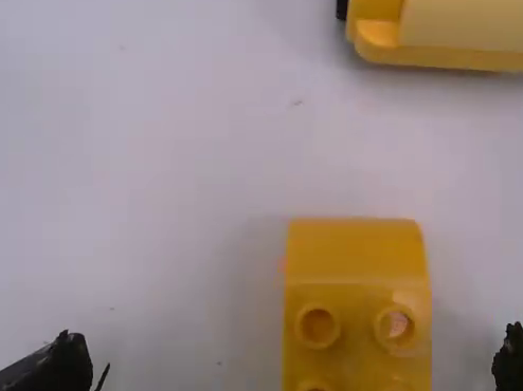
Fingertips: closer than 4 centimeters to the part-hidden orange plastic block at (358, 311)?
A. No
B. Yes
B
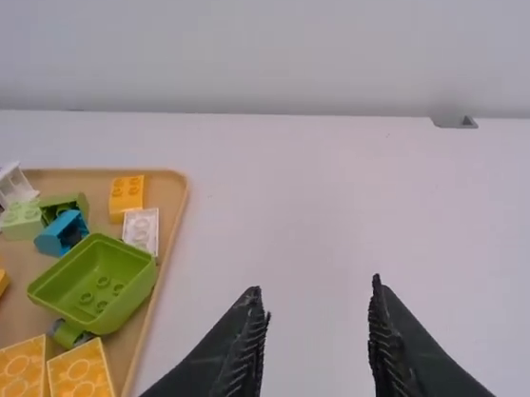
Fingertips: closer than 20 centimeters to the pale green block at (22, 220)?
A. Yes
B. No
B
